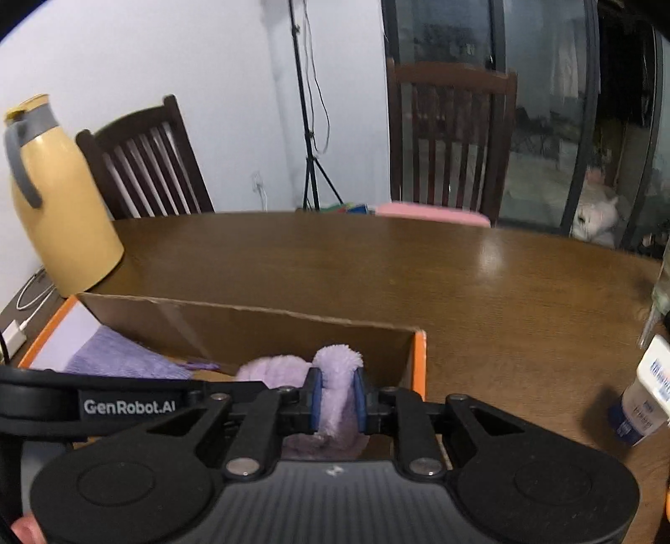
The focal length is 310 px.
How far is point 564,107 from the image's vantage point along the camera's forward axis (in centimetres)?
110.2

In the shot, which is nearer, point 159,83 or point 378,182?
point 159,83

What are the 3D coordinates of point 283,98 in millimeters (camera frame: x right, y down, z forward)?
(-288, -1110, 1412)

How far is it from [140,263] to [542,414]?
507 mm

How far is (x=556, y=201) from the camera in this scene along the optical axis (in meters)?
1.501

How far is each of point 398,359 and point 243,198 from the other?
1.360 meters

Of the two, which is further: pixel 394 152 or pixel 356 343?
pixel 394 152

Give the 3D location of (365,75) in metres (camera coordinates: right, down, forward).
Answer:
(0.149, -1.142, 1.251)

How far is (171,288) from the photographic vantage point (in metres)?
0.334

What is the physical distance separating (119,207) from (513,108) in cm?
109.9

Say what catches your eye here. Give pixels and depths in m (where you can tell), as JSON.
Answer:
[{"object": "plush", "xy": [335, 376], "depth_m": 0.130}, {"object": "brown wooden table", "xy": [377, 268], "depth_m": 0.323}, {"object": "box", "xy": [251, 322], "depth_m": 0.192}, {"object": "yellow thermos jug", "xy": [54, 201]}]

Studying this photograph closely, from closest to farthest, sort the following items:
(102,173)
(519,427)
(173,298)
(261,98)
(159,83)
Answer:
(519,427) < (173,298) < (102,173) < (159,83) < (261,98)

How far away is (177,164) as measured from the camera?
2.750 ft

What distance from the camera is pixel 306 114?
4.262 ft

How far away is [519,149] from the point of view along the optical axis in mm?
1404

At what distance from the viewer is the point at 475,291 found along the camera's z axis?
0.927 ft

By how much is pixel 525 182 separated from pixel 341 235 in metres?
1.744

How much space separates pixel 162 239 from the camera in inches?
17.06
